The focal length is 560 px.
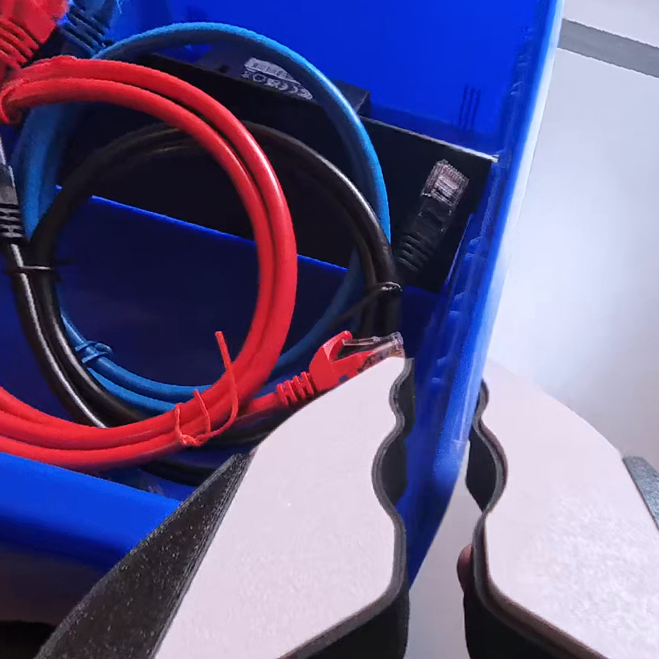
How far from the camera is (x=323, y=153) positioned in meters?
0.210

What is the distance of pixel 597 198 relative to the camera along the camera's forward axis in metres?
0.309

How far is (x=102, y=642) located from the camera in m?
0.069

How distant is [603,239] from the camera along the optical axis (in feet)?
0.947

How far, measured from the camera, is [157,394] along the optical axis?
0.636 ft

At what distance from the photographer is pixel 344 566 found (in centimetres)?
7.3

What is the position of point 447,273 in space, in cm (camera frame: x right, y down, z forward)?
(4.7, -1.9, 20.5)

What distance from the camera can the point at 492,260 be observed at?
13.0 centimetres

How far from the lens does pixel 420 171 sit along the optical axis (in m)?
0.201

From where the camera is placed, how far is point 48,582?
0.603ft
